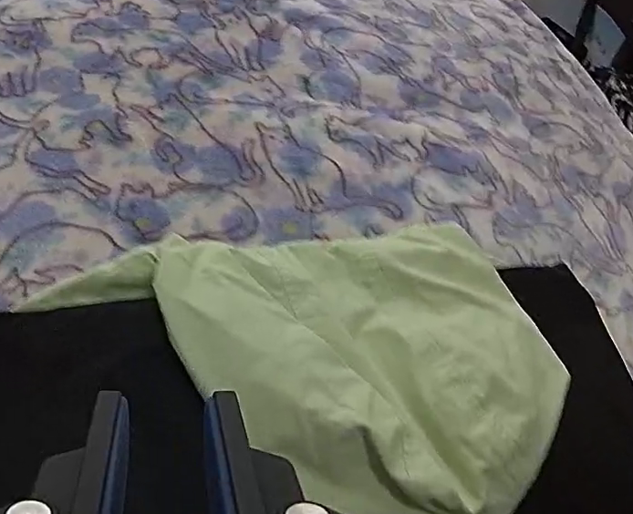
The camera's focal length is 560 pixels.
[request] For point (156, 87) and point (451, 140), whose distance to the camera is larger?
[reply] point (451, 140)
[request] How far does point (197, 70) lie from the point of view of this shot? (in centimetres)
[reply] 54.0 centimeters
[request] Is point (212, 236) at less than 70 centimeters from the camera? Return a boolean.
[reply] true
